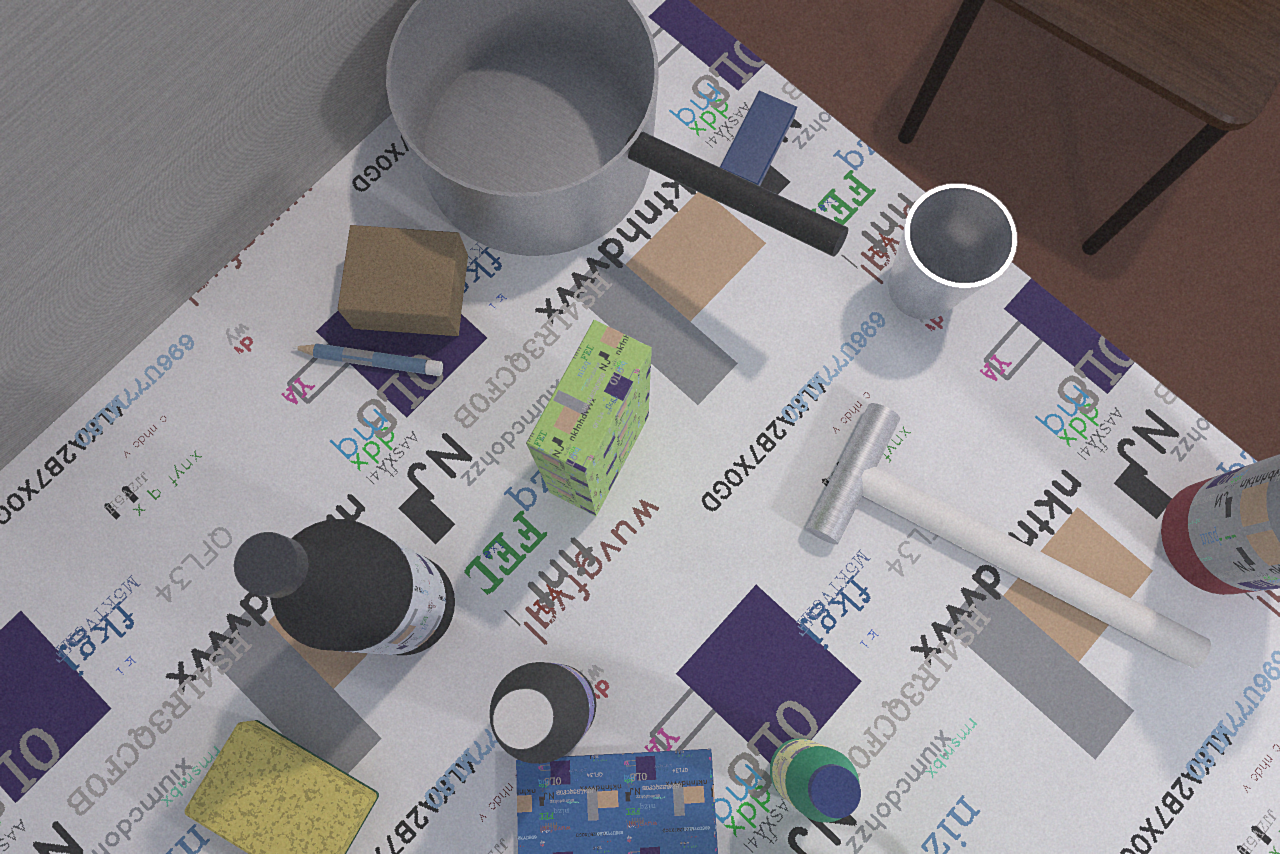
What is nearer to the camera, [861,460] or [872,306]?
[861,460]

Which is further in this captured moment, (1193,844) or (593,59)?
(593,59)

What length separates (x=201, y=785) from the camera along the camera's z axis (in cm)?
72.0

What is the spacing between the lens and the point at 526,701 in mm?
542

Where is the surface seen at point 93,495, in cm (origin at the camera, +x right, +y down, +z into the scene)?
(-42.3, 5.3, 80.1)

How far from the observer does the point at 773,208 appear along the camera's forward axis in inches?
27.98

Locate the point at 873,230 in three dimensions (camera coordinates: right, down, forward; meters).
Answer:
(0.193, -0.162, 0.853)

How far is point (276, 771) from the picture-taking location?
722mm

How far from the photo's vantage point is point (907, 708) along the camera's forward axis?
76.5cm

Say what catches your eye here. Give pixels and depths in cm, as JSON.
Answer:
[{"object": "block", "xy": [759, 137], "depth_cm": 85.2}, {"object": "cup", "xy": [950, 249], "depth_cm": 82.2}]

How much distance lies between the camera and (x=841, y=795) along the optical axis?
0.621m

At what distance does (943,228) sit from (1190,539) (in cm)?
29.3

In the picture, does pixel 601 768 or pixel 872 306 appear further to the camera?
pixel 872 306

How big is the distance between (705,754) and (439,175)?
0.460 metres

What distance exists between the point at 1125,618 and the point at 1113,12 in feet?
3.306

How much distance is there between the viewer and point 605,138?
0.867m

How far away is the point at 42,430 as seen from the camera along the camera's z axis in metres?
0.810

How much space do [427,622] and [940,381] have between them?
1.432ft
